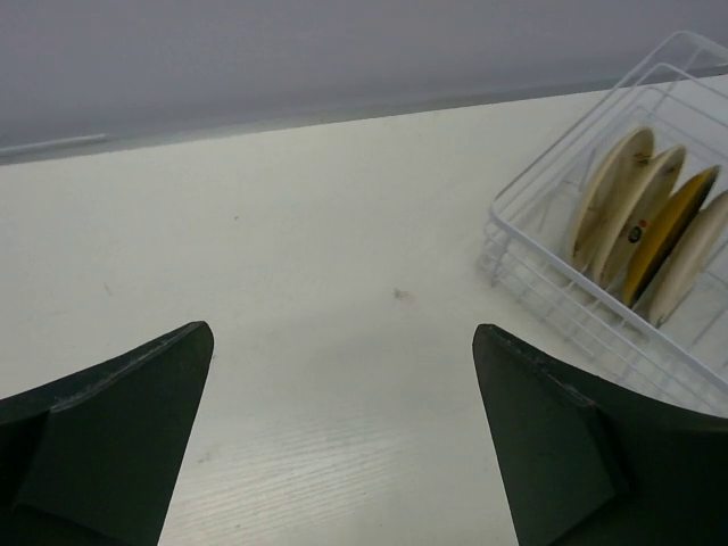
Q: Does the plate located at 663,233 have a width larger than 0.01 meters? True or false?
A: True.
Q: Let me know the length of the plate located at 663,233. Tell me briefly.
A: Taking its longest dimension, the plate located at 663,233 measures about 0.128 meters.
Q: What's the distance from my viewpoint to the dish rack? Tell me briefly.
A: Seen from the camera, the dish rack lies at a depth of 0.618 meters.
